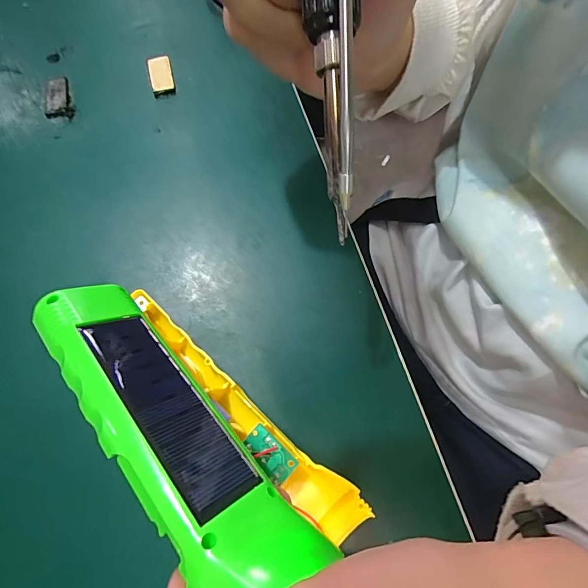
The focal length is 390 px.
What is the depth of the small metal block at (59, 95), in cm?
26.6
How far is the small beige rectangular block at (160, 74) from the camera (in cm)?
27.3
